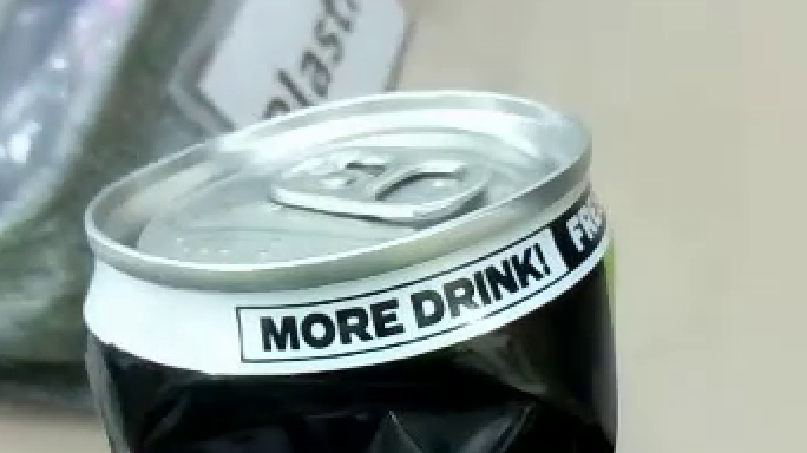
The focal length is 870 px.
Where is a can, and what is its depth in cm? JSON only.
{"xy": [348, 314], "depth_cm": 8.5}
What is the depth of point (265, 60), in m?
0.265
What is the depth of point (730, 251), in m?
0.262
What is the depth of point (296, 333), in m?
0.085
